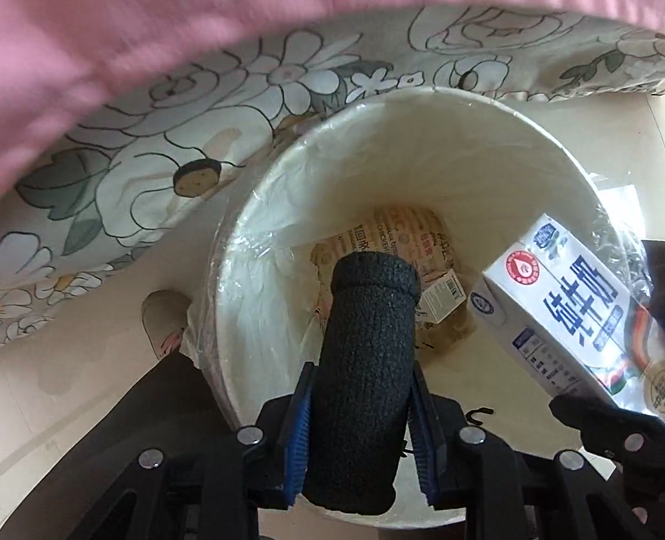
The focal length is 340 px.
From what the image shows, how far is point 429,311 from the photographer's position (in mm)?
373

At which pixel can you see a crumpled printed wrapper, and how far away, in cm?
(410, 239), 41.9 cm

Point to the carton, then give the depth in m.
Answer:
(585, 321), 0.099 m

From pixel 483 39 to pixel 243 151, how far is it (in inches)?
4.58

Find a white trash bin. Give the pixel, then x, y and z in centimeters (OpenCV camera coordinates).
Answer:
(552, 157), at (12.0, -6.5, 14.9)

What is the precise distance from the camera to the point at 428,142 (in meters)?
0.20

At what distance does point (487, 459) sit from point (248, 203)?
0.13 m

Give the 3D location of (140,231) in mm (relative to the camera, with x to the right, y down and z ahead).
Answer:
(-94, -20, 144)

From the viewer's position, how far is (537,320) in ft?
0.34

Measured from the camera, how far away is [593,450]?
0.08m

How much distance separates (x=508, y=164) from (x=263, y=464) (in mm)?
205

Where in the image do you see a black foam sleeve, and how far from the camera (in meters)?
[366,365], 0.096 meters

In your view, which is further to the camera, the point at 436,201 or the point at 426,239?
the point at 426,239

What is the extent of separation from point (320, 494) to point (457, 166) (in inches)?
8.76

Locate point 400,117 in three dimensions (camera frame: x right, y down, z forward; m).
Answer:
(0.034, -0.081, 0.162)

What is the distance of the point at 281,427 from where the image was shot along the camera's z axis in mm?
81

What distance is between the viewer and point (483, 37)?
99 millimetres

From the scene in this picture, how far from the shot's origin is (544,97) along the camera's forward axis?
156 mm

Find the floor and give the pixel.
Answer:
(66,365)

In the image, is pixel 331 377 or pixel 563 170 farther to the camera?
pixel 563 170

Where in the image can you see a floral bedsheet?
(142, 157)

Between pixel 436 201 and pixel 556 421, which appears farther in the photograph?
pixel 436 201

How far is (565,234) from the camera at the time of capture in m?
0.12
